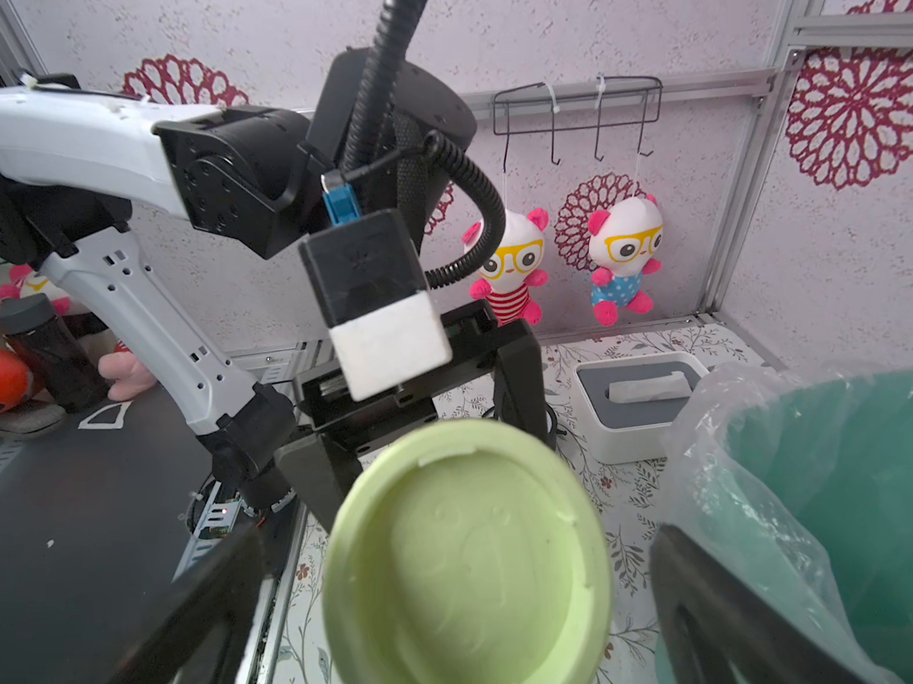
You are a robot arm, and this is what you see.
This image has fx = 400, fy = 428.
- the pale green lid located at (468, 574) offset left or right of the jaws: 0.2 cm right
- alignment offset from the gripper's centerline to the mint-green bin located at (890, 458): 28.9 cm right, 10.7 cm down
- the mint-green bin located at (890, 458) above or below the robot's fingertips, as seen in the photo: above
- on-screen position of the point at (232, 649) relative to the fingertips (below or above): below
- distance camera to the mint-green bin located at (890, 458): 26.6 cm
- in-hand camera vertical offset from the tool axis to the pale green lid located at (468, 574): 1.6 cm down
